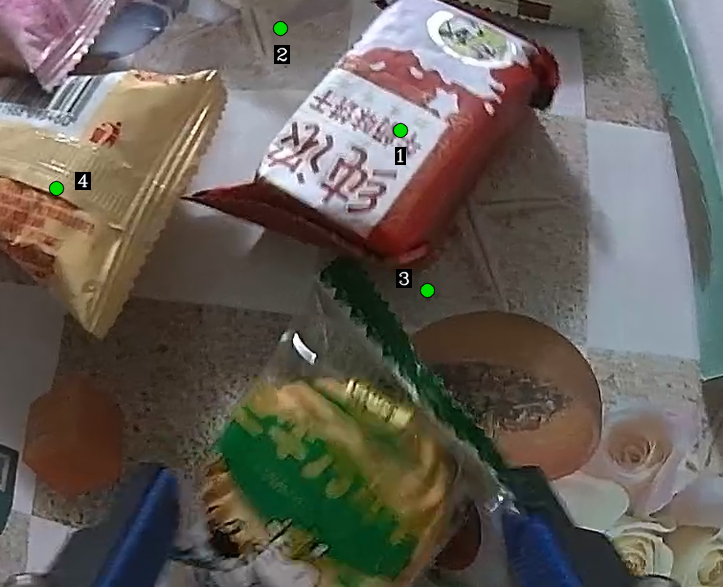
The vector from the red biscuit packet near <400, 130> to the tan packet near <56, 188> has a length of 2.9 inches.
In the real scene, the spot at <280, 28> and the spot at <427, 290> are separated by 3.5 inches, point to point.
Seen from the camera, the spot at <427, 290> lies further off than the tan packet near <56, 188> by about 1.2 inches.
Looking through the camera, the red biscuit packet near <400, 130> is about 4.7 inches away.
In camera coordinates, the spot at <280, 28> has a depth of 6.3 inches.
